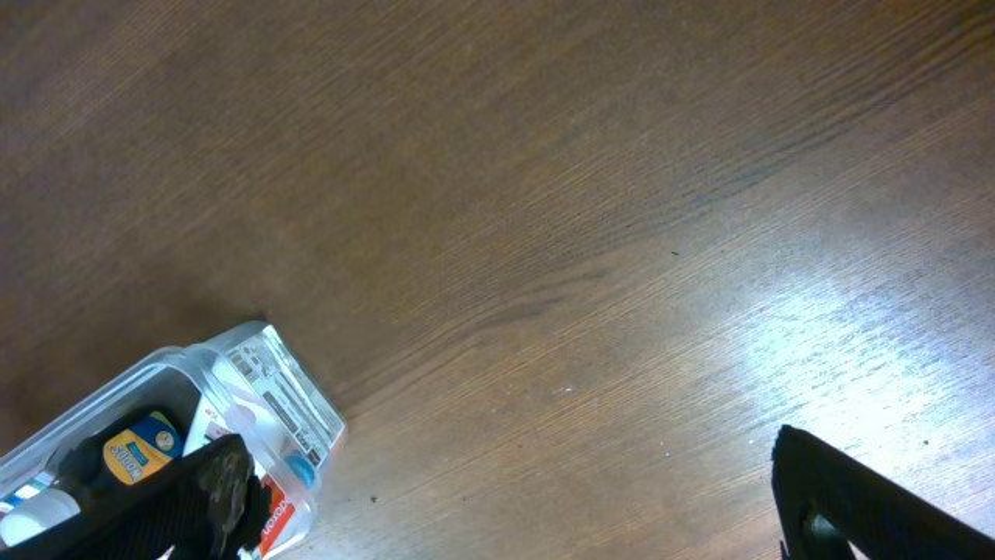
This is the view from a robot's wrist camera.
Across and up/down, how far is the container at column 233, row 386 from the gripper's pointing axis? 14.8 cm left / 10.3 cm down
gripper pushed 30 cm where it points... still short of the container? No
